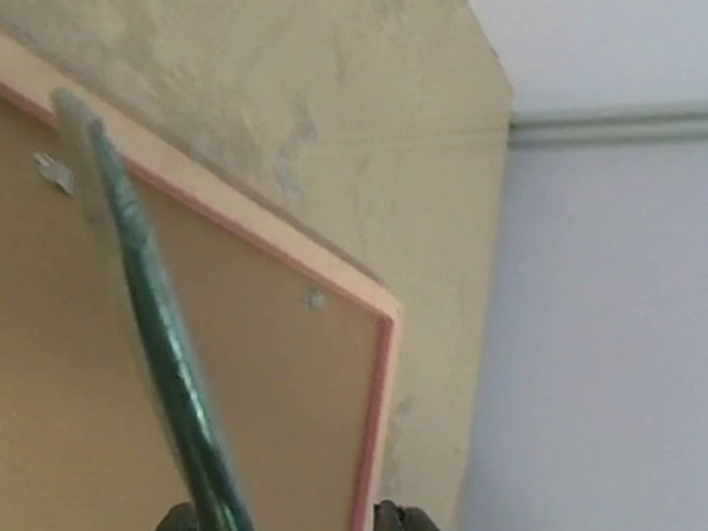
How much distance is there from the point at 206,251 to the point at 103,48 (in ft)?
0.32

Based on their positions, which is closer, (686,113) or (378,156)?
(378,156)

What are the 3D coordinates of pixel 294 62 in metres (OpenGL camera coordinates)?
(-0.033, 0.112, -0.443)

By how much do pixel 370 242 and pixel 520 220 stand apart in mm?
365

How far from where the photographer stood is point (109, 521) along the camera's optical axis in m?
0.31

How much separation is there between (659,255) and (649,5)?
24.2 cm

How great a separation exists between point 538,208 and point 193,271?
0.57 meters

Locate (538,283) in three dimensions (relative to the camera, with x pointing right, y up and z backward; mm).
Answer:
(186, -19, -832)

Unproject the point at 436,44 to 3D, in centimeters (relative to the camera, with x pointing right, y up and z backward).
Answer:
(6.3, 17.4, -63.7)

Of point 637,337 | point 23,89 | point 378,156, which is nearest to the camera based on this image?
point 23,89

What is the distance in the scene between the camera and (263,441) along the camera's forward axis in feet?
1.33

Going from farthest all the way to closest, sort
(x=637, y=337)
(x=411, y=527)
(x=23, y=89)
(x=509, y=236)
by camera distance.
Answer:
(x=509, y=236) → (x=637, y=337) → (x=23, y=89) → (x=411, y=527)

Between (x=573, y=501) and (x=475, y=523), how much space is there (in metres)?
0.10

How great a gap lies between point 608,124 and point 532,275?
173 mm

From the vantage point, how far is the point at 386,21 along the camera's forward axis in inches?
21.71

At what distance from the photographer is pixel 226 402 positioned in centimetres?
37.6

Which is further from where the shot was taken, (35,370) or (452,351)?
(452,351)

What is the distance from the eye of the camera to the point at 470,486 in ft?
2.60

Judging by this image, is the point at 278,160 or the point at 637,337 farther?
the point at 637,337

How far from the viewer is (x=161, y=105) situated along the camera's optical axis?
342 millimetres

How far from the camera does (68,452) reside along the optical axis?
287 mm

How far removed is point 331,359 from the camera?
18.47 inches

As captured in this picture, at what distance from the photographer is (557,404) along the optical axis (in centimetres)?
78.6
